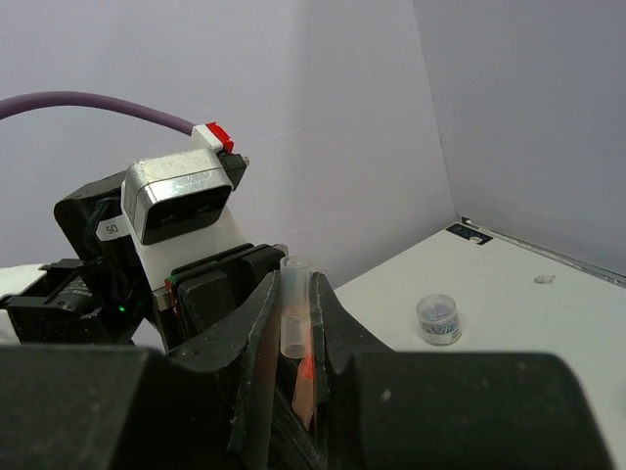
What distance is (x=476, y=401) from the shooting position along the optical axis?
0.105 feet

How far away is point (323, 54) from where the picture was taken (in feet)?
2.243

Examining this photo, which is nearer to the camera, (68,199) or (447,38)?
(68,199)

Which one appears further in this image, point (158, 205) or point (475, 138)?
point (475, 138)

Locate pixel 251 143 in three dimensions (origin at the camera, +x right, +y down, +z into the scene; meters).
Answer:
(-0.111, -0.175, 0.689)

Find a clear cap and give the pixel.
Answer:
(294, 305)

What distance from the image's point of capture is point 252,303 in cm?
11.0

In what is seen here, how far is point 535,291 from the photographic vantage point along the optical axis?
0.602 meters

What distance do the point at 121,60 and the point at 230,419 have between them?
665 mm

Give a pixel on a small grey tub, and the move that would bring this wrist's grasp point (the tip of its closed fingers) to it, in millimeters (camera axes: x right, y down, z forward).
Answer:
[437, 320], offset (187, 99, 405)

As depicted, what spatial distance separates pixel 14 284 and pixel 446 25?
72.9 cm

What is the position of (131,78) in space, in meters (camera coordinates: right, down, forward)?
(-0.284, -0.252, 0.592)

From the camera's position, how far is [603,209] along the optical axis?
0.571 metres

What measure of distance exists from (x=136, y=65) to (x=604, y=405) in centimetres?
77.2

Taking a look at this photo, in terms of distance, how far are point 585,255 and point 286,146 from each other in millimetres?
549

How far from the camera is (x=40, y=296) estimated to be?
27.6cm

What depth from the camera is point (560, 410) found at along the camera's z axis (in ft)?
0.103

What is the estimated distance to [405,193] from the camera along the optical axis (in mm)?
837

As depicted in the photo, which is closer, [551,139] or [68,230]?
[68,230]
